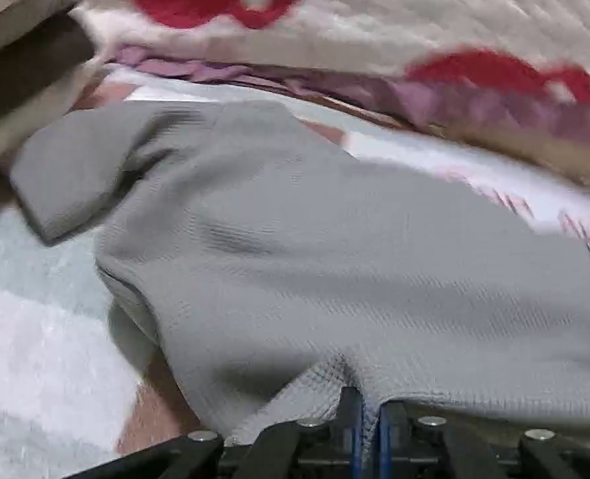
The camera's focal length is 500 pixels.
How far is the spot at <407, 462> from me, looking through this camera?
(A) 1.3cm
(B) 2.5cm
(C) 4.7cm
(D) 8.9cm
(D)
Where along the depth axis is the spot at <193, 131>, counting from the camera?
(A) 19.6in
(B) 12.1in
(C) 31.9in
(B)
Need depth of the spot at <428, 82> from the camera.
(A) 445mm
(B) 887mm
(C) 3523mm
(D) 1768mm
(A)
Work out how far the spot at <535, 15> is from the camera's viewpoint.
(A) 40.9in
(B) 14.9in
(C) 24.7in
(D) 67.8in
(B)
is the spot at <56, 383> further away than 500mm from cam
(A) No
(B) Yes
(A)
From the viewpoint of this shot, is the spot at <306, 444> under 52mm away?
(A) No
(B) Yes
(A)
